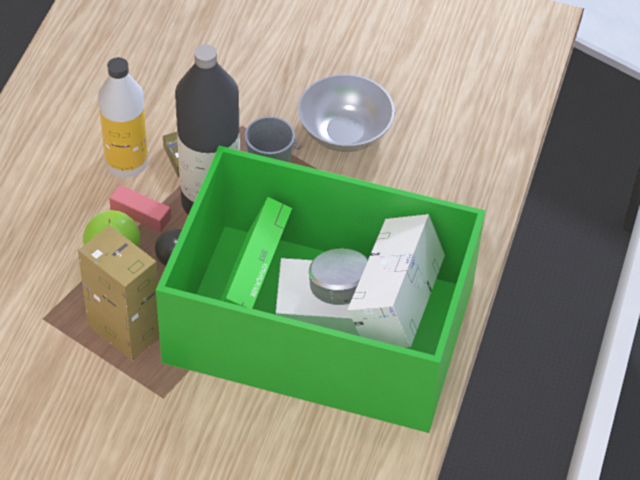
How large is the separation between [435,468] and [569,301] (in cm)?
129.2

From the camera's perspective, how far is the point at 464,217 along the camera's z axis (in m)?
2.348

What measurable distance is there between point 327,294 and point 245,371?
0.154 meters

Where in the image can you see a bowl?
[346,112]

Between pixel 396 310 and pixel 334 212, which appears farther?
pixel 334 212

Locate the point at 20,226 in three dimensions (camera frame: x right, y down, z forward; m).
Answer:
(-0.436, -0.020, 2.514)

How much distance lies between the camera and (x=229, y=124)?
2377 millimetres

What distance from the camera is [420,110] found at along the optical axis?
2.676m

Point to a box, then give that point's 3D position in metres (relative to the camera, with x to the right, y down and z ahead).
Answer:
(120, 292), at (-0.261, 0.069, 2.257)

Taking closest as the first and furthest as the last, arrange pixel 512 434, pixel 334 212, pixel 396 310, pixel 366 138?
1. pixel 396 310
2. pixel 334 212
3. pixel 366 138
4. pixel 512 434

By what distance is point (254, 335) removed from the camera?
7.400 feet

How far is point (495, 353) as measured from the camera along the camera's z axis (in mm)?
3430

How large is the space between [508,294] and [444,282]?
107.3cm

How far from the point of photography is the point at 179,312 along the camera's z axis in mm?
2265

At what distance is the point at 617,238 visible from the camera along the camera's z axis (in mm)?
3618

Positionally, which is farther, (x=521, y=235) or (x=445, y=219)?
(x=521, y=235)

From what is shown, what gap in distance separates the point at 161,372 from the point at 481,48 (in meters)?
0.789

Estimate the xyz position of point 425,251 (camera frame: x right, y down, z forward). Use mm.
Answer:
(143, 16, 2331)

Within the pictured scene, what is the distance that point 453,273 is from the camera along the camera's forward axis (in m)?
2.450
